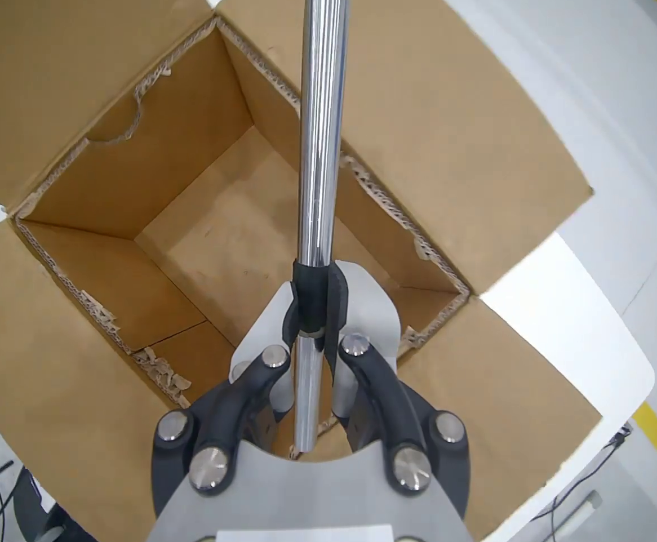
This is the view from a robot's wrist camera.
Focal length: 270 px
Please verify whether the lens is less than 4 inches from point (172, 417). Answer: Yes
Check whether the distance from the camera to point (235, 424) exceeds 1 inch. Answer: Yes
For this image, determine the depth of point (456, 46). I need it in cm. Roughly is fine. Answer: About 20 centimetres
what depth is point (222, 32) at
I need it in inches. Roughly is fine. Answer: About 8 inches
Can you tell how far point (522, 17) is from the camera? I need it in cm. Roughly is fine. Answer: About 102 centimetres
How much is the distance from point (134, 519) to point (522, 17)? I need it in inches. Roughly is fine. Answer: About 69 inches
